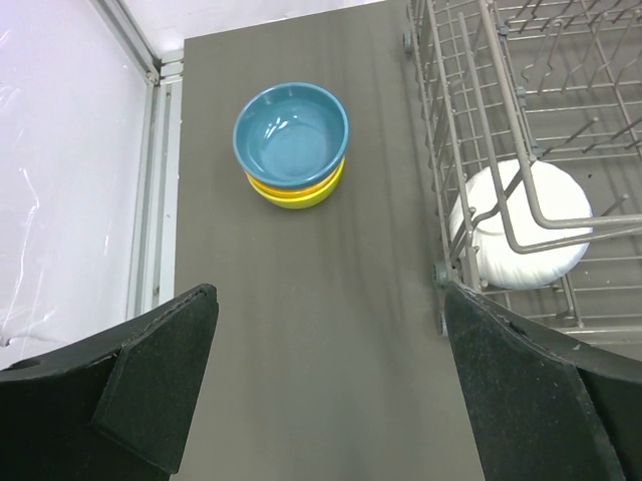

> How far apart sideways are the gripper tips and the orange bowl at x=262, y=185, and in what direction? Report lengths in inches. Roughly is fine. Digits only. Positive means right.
-3
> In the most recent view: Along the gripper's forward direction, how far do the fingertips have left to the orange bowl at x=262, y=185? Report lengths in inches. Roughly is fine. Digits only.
8
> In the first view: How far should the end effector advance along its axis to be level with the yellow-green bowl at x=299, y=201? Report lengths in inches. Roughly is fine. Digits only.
9
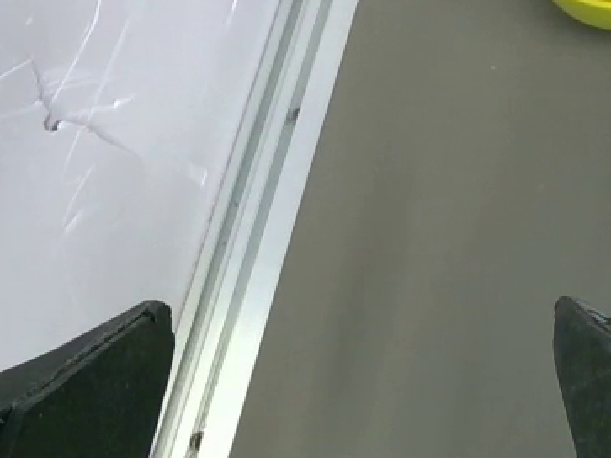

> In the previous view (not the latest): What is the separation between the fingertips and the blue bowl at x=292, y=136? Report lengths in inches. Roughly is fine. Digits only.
12
